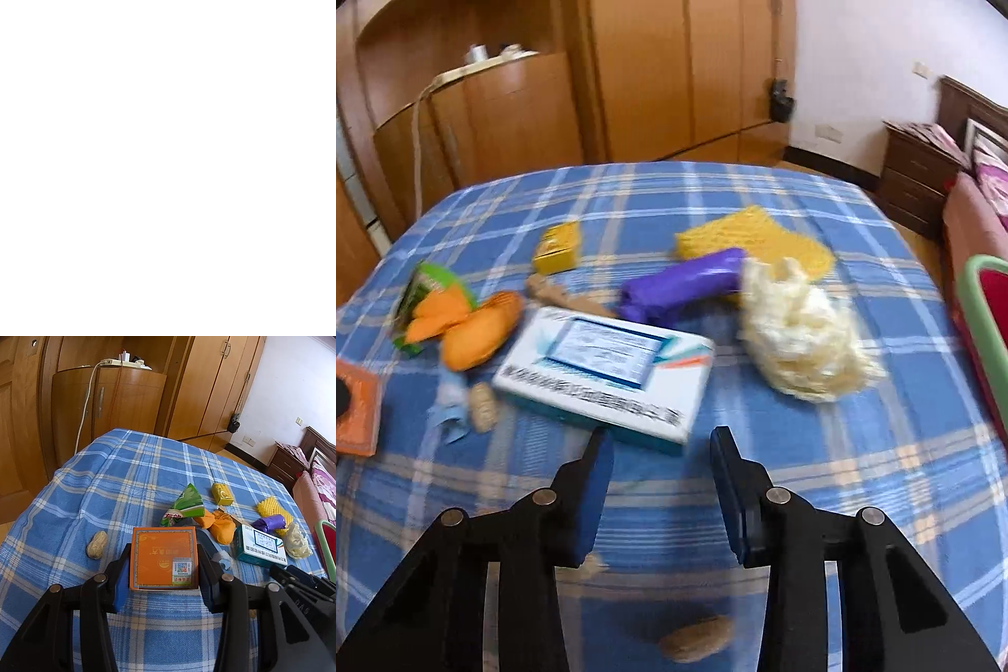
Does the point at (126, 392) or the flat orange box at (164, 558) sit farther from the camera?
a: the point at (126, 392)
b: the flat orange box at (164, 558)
a
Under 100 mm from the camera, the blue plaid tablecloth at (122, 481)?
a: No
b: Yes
a
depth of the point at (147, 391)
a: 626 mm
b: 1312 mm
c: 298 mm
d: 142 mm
a
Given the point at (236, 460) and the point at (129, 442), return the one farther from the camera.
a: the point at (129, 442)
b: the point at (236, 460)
b
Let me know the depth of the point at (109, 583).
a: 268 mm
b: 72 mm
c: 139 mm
b
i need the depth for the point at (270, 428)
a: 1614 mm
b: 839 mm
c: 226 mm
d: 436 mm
a
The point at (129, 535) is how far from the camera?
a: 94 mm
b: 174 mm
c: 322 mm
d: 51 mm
b
